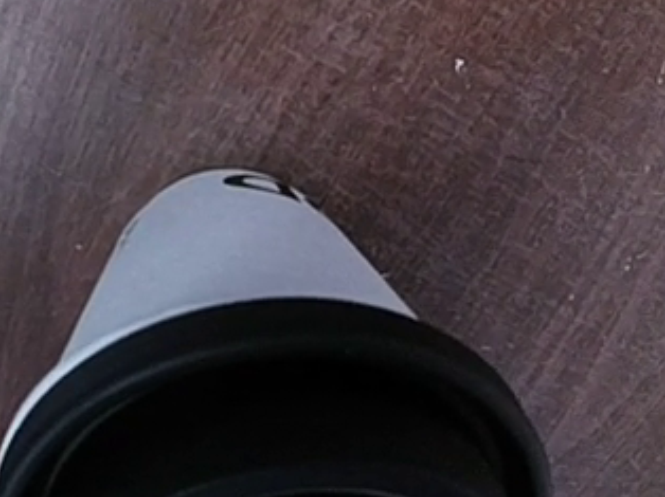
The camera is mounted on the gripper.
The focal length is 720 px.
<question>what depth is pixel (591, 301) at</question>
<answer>24 centimeters</answer>
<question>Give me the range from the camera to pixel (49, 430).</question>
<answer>8 centimeters</answer>
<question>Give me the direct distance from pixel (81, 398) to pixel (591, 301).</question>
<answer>19 centimeters</answer>
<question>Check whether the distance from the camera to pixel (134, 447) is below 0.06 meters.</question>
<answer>no</answer>
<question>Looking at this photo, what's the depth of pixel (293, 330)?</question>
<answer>9 centimeters</answer>
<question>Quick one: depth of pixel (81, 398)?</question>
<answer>8 centimeters</answer>
